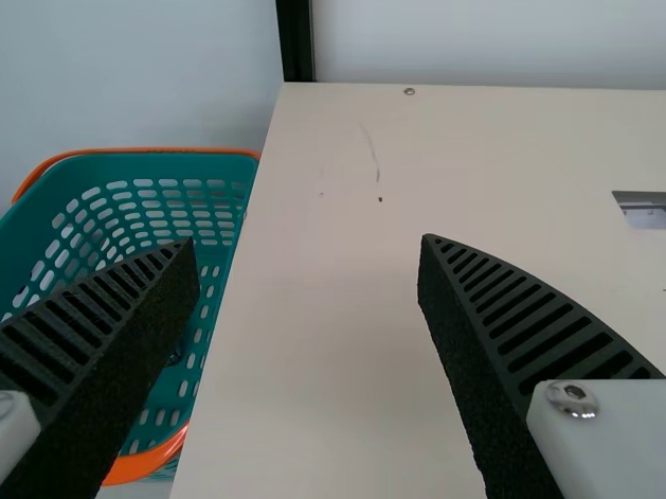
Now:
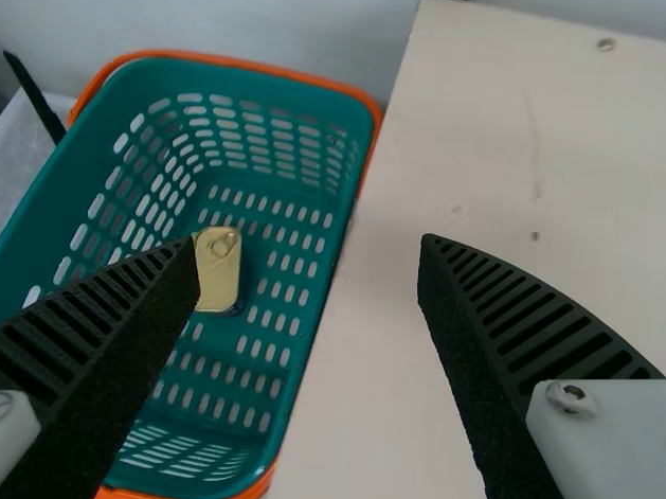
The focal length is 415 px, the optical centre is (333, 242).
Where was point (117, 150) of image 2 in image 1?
[54, 226]
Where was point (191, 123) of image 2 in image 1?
[120, 207]
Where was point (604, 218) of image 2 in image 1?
[427, 184]
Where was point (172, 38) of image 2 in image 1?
hidden
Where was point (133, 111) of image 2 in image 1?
[68, 197]
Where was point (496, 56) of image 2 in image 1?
[337, 108]
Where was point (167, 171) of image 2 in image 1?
[102, 249]
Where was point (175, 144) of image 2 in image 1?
[107, 227]
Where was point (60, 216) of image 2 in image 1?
[4, 276]
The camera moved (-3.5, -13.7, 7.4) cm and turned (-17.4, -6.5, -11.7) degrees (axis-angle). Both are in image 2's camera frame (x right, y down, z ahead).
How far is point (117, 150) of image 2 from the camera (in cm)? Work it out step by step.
Same point in image 1: (54, 226)
Lens distortion: small
Without the rotation = (54, 226) rotated by (17.4, 6.5, 11.7) degrees = (121, 47)
Parallax in y = 47 - 150 = -103 px
Pixels from centre = 47 - 242 = -195 px
Depth = (focal length * move down - pixels from centre * move ahead) / parallax = (415 * (-13.7) - (-195) * 7.4) / (-103) = (-5685.5 - (-1443)) / (-103) = -4242.5 / (-103) = 41.2 cm
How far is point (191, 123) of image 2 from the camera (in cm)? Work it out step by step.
Same point in image 1: (120, 207)
Lens distortion: small
Without the rotation = (120, 207) rotated by (17.4, 6.5, 11.7) degrees = (185, 38)
Parallax in y = 38 - 123 = -85 px
Pixels from centre = 38 - 242 = -204 px
Depth = (focal length * move down - pixels from centre * move ahead) / parallax = (415 * (-13.7) - (-204) * 7.4) / (-85) = (-5685.5 - (-1509.6)) / (-85) = -4175.9 / (-85) = 49.1 cm
